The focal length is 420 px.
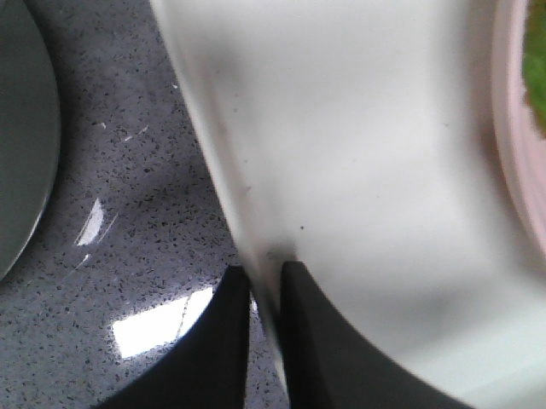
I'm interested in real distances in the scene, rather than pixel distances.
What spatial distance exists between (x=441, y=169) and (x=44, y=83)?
203mm

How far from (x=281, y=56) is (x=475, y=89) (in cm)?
5.9

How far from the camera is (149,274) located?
254mm

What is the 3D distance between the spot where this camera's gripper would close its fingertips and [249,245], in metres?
0.015

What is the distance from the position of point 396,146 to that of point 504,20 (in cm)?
4.5

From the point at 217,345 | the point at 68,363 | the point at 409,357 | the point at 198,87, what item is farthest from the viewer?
the point at 68,363

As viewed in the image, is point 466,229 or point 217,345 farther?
point 466,229

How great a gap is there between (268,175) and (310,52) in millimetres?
37

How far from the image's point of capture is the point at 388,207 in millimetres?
130

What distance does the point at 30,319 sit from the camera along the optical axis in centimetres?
25.0

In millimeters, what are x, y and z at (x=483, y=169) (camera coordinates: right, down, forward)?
(69, -6, 132)

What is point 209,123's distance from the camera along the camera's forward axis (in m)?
0.120

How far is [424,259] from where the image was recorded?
13.5cm

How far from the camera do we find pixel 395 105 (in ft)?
0.410

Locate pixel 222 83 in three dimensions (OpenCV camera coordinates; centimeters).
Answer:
(-1.1, -2.9, 11.9)

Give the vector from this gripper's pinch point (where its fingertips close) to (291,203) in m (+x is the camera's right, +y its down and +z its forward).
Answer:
(0.009, -0.025, 0.006)

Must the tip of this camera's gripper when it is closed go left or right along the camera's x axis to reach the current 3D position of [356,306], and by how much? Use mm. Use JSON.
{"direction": "right", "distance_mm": 30}

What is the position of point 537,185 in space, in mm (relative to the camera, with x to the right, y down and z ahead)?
(84, -1, 129)

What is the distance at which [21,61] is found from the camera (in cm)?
22.8

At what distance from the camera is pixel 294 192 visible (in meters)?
0.126

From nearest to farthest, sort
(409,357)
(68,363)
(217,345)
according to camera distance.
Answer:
(217,345)
(409,357)
(68,363)

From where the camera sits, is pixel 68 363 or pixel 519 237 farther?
pixel 68 363

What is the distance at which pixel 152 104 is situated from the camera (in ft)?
0.843

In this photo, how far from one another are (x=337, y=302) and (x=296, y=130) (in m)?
0.055

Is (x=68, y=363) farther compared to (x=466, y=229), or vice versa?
(x=68, y=363)

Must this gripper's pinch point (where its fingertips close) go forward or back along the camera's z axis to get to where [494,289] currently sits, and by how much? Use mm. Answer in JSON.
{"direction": "forward", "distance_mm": 20}

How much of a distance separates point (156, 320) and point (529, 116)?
8.44 inches
